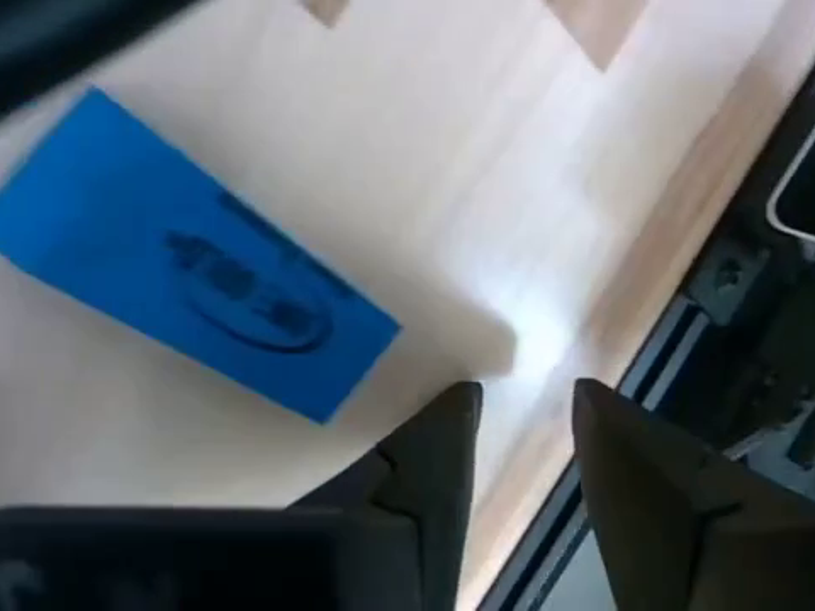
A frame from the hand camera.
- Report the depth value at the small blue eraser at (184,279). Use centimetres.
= 6.2
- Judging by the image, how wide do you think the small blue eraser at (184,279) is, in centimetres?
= 1.8
